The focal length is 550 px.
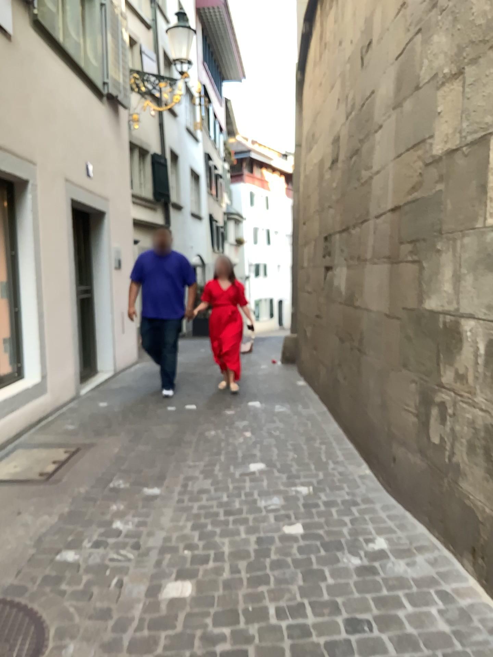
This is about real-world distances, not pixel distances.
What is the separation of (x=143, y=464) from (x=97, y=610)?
5.27 feet

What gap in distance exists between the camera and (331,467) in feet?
11.6

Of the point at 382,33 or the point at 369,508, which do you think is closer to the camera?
the point at 369,508

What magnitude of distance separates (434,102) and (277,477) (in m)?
2.23

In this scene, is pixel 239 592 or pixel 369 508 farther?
pixel 369 508

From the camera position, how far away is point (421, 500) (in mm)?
2656

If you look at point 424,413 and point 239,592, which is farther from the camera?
point 424,413

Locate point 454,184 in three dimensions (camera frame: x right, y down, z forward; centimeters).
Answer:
(88, -57, 232)

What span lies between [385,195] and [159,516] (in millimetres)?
2202

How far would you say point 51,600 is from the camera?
218 cm

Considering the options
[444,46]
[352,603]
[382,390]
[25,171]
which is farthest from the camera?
[25,171]

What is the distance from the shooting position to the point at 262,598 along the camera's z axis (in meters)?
2.12

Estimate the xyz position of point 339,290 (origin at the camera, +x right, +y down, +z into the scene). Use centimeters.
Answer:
(79, -26, 466)

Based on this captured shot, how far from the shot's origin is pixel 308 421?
4770 millimetres

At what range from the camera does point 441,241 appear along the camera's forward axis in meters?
2.44

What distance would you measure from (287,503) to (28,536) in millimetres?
1316

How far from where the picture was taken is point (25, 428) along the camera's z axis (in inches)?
177

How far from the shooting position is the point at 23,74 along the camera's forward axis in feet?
14.9

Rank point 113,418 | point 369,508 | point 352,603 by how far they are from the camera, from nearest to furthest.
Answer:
point 352,603 → point 369,508 → point 113,418

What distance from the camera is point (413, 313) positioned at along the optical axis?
9.16ft

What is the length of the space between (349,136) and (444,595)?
3467 millimetres

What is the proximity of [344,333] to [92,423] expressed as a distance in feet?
7.36

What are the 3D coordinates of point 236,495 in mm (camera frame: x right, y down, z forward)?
(-52, 983, 3127)
